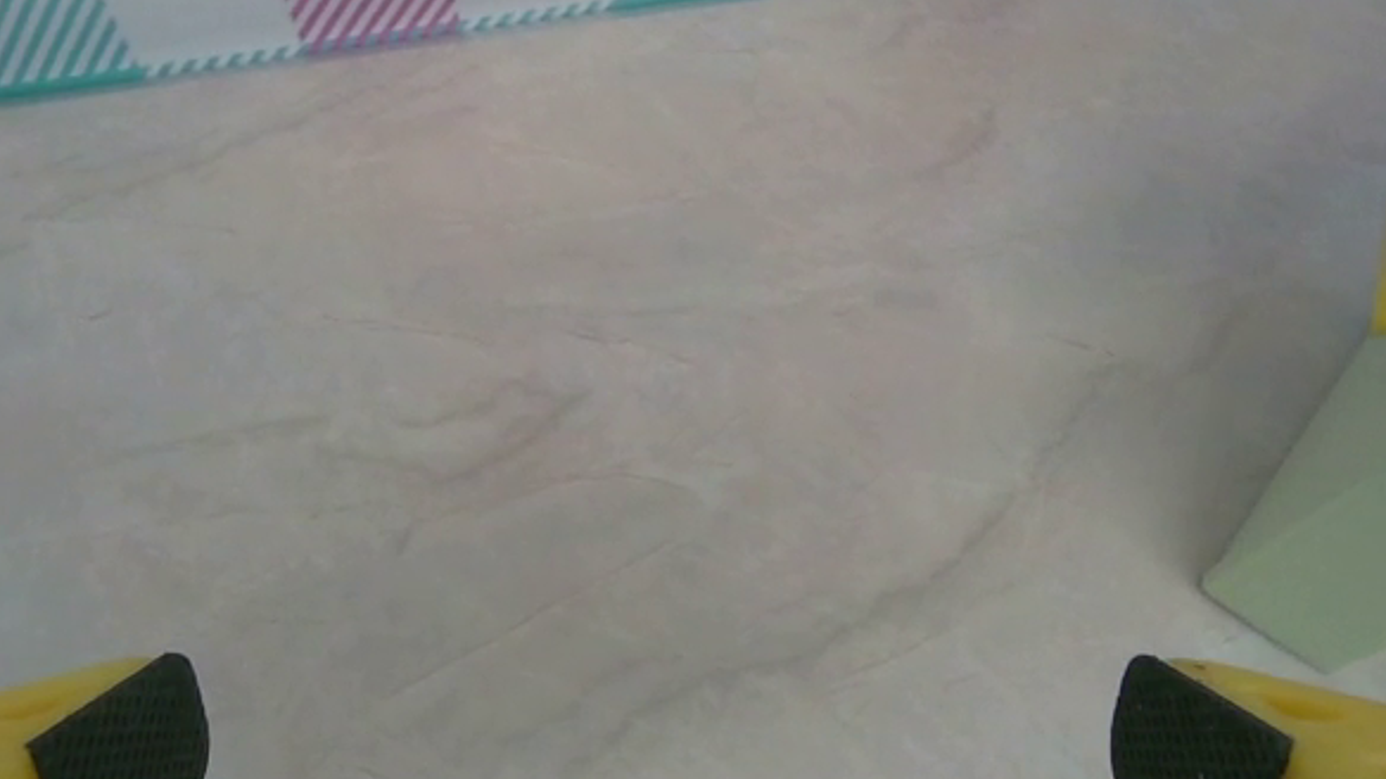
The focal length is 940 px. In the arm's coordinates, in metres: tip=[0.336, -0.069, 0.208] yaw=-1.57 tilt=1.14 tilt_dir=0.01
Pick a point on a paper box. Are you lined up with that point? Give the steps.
Paper box: at (1330, 556)
Spot straight below the gripper: below the picture
Error right in the picture ≈ 0.181 m
Error up in the picture ≈ 0.086 m
Picture right, in the arm's axes = (cos(yaw), sin(yaw)) = (cos(-1.57), sin(-1.57)) = (0.001, -1.000)
Picture up, in the arm's axes = (-sin(yaw), cos(yaw)) = (1.000, 0.001)
Move = error right · picture right + error up · picture up = 0.181 · (0.001, -1.000) + 0.086 · (1.000, 0.001) = (0.086, -0.181) m
Target = tip + move = (0.336, -0.069) + (0.086, -0.181) = (0.422, -0.250) m
Length of the move = √(0.086² + (-0.181)²) = 0.200 m
Lined up (within 0.02 m)? 0.200 ≥ 0.02, so no
